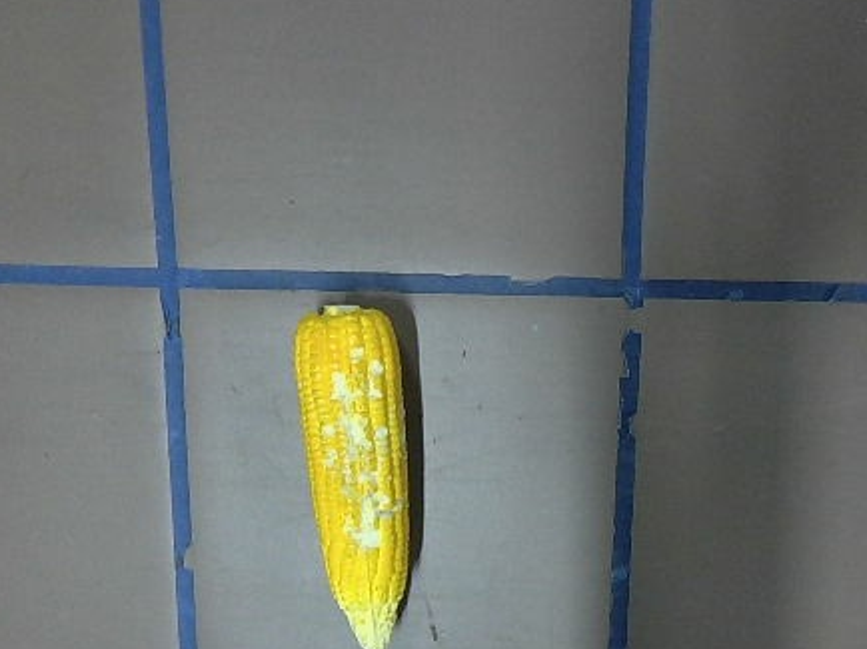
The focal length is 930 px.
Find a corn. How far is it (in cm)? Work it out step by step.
Position in the image: (346, 346)
Edge pixels: (309, 484), (406, 473)
Apparent size = √((406 - 309)² + (484 - 473)²) = 98 px
True size ≈ 4.8 cm
Distance from the camera = focal length × true size / apparent size = 930 × 4.8 / 98 = 45.6 cm
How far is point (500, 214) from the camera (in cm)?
46.6
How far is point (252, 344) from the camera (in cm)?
48.2
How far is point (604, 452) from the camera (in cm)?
49.1
